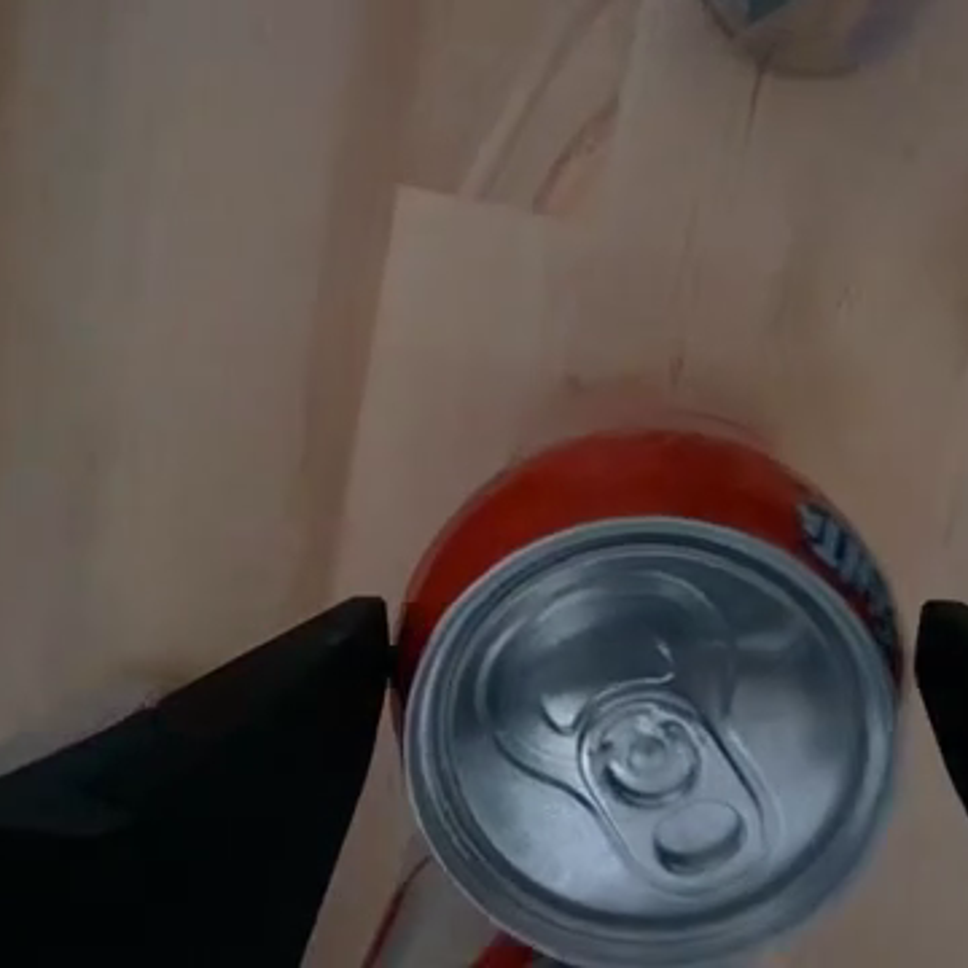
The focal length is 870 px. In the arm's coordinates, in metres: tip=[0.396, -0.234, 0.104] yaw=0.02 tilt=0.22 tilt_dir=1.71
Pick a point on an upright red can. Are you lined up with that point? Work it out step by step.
Upright red can: pixel (643, 754)
Spot straight below the gripper: (662, 644)
Gap right in the image ~ -0.002 m
Gap up in the image ~ -0.008 m
Image right, in the arm's axes = (cos(yaw), sin(yaw)) = (cos(0.02), sin(0.02)) = (1.000, 0.020)
Image up, in the arm's axes = (-sin(yaw), cos(yaw)) = (-0.020, 1.000)
Move = gap right * image right + gap up * image up = -0.002 * (1.000, 0.020) + (-0.008) * (-0.020, 1.000) = (-0.002, -0.008) m
Target = tip + move = (0.396, -0.234) + (-0.002, -0.008) = (0.394, -0.242) m
Distance to move = sqrt((-0.002)**2 + (-0.008)**2) = 0.008 m
Lined up (within 0.02 m)? 0.008 < 0.02, so yes
